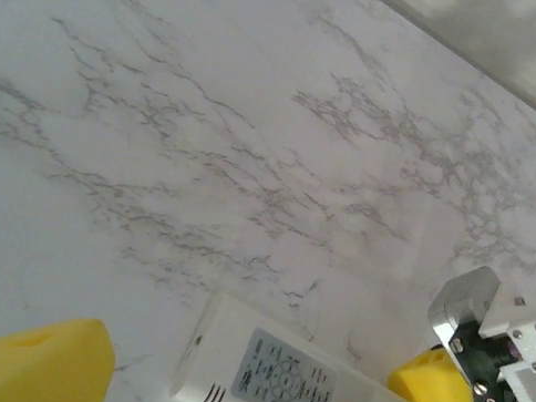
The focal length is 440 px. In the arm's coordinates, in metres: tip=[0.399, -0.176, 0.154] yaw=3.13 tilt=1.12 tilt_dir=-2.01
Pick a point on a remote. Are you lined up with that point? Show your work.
Remote: at (271, 383)
Going straight down, the gripper lands at: (125, 378)
Offset right in the image ≈ 0.067 m
Offset up in the image ≈ 0.001 m
Image right, in the arm's axes = (cos(yaw), sin(yaw)) = (cos(3.13), sin(3.13)) = (-1.000, 0.012)
Image up, in the arm's axes = (-sin(yaw), cos(yaw)) = (-0.012, -1.000)
Move = offset right × image right + offset up × image up = 0.067 × (-1.000, 0.012) + 0.001 × (-0.012, -1.000) = (-0.067, 0.000) m
Goal = tip + move = (0.399, -0.176) + (-0.067, 0.000) = (0.332, -0.176) m
Distance to move = √((-0.067)² + 0.000²) = 0.067 m
Lined up (within 0.02 m)? 0.067 ≥ 0.02, so no
